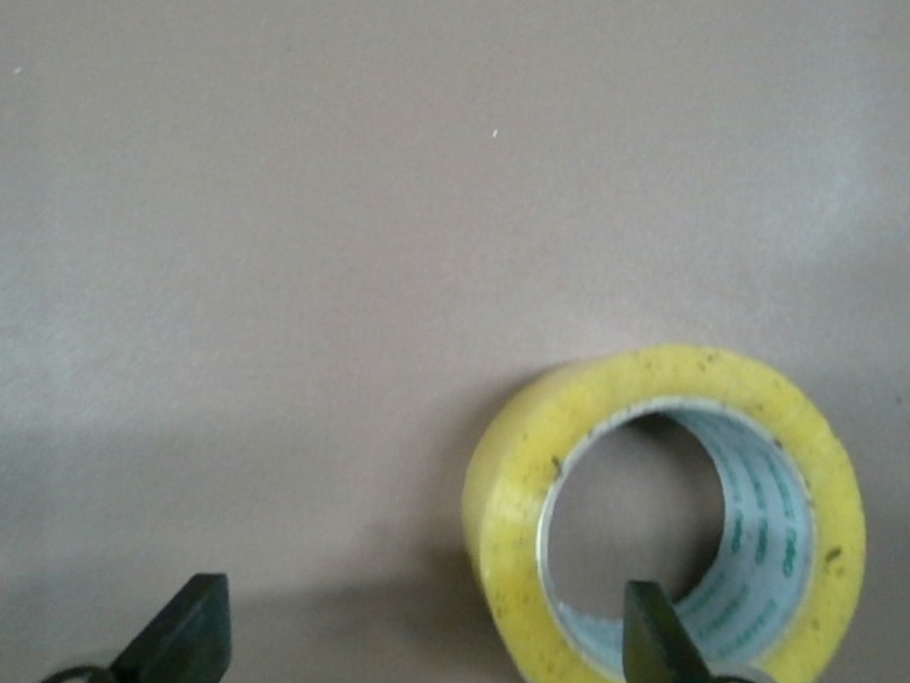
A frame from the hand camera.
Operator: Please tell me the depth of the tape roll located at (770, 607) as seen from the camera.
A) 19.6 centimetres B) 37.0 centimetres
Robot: A)
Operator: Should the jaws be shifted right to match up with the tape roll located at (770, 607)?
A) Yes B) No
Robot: A)
